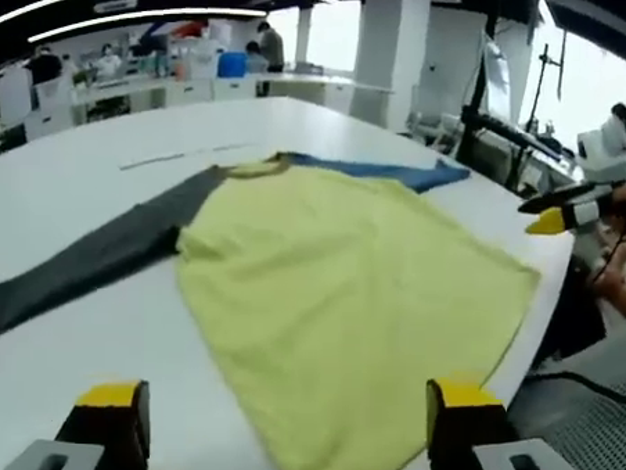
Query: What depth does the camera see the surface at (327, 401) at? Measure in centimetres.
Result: 16.1 centimetres
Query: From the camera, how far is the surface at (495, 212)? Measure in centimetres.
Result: 46.2 centimetres
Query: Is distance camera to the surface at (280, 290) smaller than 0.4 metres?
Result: yes
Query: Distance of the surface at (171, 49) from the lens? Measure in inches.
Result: 168.5 inches
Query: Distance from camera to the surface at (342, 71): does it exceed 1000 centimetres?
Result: no
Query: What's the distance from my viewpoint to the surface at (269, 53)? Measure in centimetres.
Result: 371.5 centimetres
